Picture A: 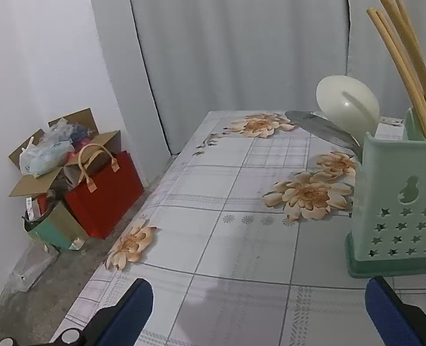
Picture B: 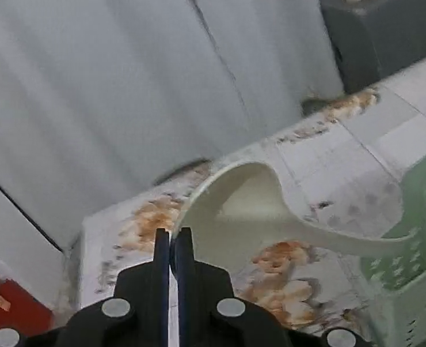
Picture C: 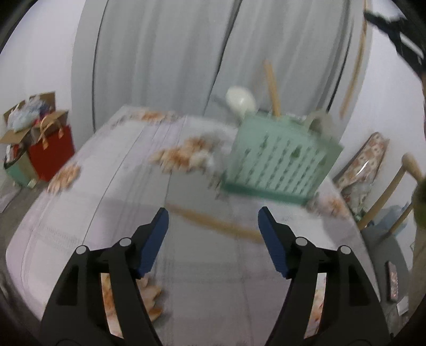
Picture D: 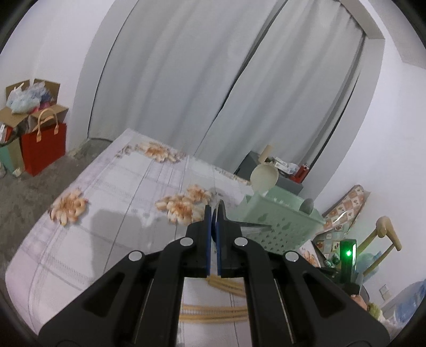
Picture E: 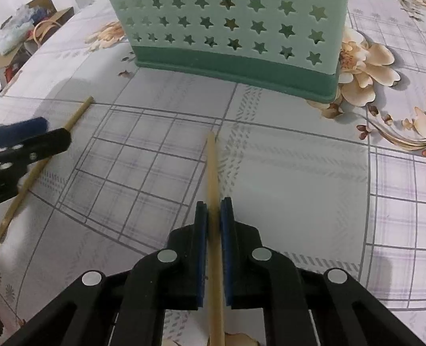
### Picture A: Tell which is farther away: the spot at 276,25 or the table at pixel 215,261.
the spot at 276,25

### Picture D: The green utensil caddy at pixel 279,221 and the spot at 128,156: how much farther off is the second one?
13.9 centimetres

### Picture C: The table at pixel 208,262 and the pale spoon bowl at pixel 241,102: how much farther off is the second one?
7.5 centimetres

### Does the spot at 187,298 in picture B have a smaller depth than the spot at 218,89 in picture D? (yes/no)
yes

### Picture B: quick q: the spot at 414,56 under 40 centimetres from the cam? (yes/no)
no

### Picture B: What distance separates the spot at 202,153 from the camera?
133.6 centimetres

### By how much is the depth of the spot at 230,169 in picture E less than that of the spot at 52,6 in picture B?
78.1 centimetres

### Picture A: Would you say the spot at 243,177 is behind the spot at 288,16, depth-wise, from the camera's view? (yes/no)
no

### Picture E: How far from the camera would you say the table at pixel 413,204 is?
11.1 centimetres

